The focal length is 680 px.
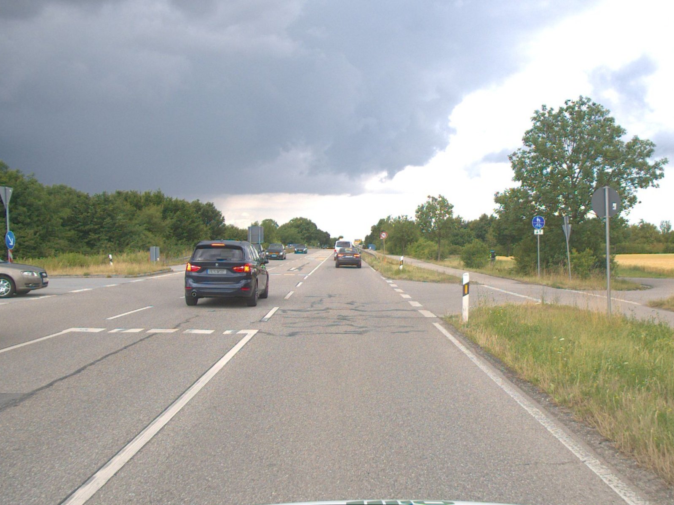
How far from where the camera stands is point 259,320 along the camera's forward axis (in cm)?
1434

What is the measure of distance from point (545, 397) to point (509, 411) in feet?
2.36

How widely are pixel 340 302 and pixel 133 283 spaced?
493 inches

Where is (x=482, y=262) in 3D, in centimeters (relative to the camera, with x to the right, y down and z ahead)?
(1075, 70, 4965)

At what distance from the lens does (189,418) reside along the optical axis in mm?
6169

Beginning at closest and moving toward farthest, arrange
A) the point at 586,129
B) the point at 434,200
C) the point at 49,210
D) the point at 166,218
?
the point at 586,129 → the point at 49,210 → the point at 434,200 → the point at 166,218

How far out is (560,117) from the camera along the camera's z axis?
110ft

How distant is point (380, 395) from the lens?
7120 millimetres

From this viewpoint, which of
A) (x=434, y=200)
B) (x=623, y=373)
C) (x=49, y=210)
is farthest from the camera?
(x=434, y=200)

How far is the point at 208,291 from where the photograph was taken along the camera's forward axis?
1678cm

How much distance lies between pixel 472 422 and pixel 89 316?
1110 centimetres

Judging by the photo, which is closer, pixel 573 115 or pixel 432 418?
pixel 432 418

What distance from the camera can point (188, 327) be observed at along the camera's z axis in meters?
13.1

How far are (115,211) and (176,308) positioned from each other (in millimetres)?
47338

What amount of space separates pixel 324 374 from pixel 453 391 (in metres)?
1.70

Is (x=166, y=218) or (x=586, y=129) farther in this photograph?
(x=166, y=218)

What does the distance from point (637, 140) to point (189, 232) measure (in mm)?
51624

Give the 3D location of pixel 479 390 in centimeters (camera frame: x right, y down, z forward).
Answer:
(156, 144, 739)

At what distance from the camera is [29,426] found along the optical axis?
19.3 ft

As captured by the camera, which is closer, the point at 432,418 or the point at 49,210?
the point at 432,418

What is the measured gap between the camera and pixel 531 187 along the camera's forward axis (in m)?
34.1

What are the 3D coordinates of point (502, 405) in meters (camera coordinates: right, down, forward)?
(1.65, 1.45, 6.73)

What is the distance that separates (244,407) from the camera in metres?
6.62
